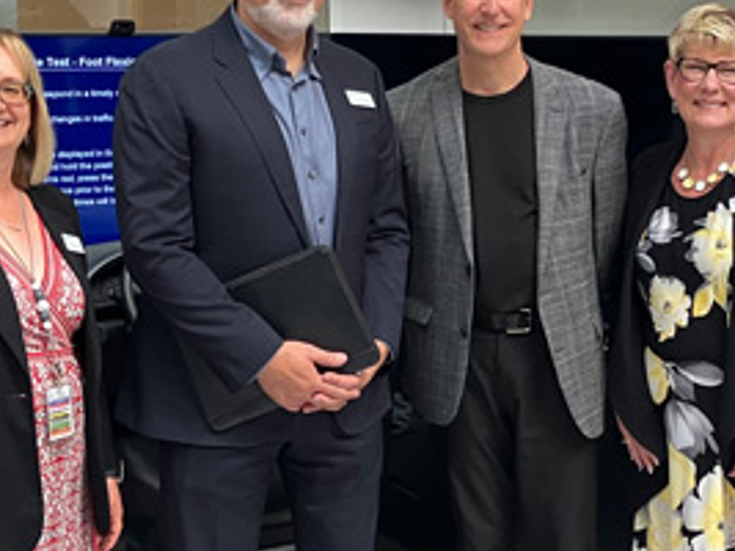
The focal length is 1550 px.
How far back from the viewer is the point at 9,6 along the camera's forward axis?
5.64 meters

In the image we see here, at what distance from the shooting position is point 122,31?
190 inches

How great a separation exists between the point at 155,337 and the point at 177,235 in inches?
8.3

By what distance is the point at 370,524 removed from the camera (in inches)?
117

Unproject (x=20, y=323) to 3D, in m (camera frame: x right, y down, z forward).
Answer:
(-0.55, 0.08, 2.50)

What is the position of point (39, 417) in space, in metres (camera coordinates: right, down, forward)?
(-0.53, 0.23, 2.53)

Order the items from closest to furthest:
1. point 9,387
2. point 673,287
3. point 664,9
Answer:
point 9,387 < point 673,287 < point 664,9

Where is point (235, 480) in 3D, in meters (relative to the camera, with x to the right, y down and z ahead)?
(-0.24, 0.37, 2.83)

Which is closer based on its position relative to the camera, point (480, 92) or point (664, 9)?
point (480, 92)

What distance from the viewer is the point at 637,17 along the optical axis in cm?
621

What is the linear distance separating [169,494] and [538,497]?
2.46ft

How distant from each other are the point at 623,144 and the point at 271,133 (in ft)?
2.54

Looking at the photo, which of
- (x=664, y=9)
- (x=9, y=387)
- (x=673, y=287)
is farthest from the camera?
(x=664, y=9)

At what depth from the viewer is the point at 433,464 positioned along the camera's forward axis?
4.01 meters

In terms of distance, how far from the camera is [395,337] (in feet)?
9.70

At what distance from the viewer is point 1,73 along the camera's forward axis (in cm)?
252

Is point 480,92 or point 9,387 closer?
point 9,387

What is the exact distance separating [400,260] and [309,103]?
35 cm

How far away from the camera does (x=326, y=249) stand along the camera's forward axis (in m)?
2.72

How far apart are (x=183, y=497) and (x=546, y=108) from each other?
1.02 m

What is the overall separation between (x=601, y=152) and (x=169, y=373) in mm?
960

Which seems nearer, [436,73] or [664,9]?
[436,73]

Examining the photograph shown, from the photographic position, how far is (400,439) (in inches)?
167
